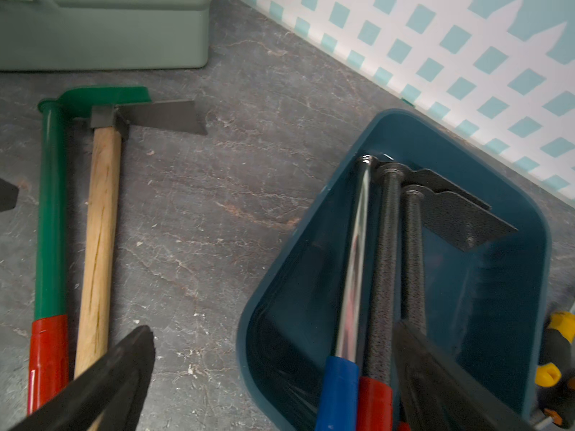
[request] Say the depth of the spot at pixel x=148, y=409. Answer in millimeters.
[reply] 220 mm
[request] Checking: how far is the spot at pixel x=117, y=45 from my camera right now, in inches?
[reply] 11.5 in
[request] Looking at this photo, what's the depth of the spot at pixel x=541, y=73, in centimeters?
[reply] 37.7 cm
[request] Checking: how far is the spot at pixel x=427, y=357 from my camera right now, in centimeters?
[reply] 8.0 cm
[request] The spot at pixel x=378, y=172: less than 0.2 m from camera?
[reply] no
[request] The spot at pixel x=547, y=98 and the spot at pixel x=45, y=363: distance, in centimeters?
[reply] 69.7 cm
